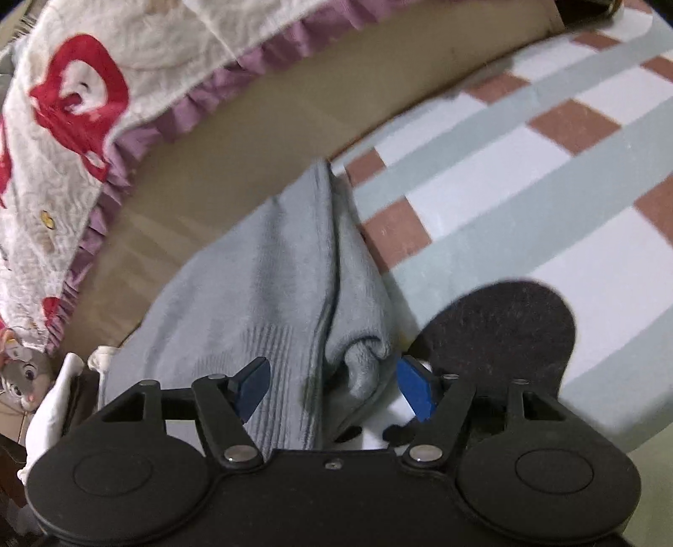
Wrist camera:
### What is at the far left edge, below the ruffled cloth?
A grey toy animal face

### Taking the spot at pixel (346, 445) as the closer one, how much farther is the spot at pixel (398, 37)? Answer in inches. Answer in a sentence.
Seen from the camera, the spot at pixel (398, 37) lies further off than the spot at pixel (346, 445) by about 3.9 inches.

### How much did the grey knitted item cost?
I can't tell its price from the photo.

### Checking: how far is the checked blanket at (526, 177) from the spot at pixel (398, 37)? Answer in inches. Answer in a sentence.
As the crow flies, the checked blanket at (526, 177) to the spot at pixel (398, 37) is 9.7 inches.

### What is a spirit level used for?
It is used to check whether a surface is level or upright.

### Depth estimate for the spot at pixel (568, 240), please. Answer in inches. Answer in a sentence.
The spot at pixel (568, 240) is at a depth of 6.1 inches.

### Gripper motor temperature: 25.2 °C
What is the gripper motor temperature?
The gripper motor temperature is 25.2 °C.

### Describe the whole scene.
A folded grey knitted item lies on a patterned fabric surface with pale stripes, brown and white squares and a black rounded shape. Behind it is a tan padded edge, partly covered by a white cloth with red prints and a purple ruffle. A black gripper with blue pads is in the foreground.

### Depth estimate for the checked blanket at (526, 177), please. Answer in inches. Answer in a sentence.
Seen from the camera, the checked blanket at (526, 177) lies at a depth of 7.7 inches.

